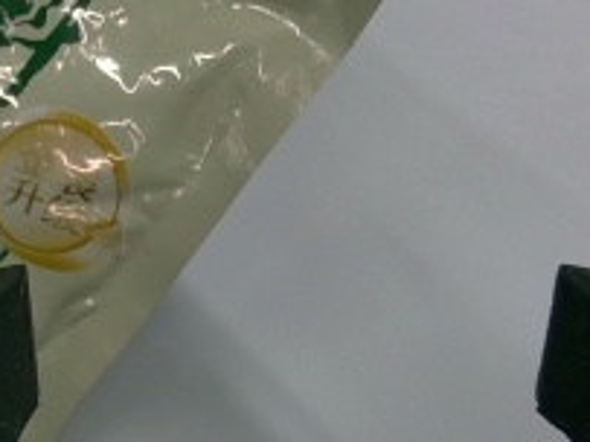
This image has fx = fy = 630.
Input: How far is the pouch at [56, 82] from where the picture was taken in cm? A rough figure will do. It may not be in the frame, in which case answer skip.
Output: It's roughly 13 centimetres from the lens.
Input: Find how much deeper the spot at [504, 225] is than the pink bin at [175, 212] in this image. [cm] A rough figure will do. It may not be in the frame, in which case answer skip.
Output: skip
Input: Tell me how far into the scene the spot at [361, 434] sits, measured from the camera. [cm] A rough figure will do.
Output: I'd say 16 centimetres.
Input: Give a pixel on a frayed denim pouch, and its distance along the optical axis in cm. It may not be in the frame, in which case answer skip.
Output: skip
